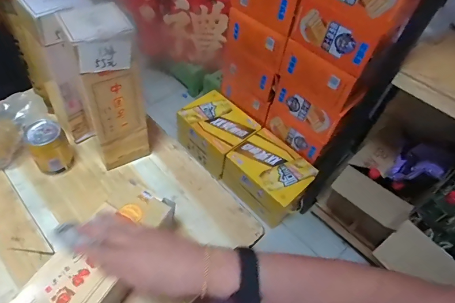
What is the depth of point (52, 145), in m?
0.559
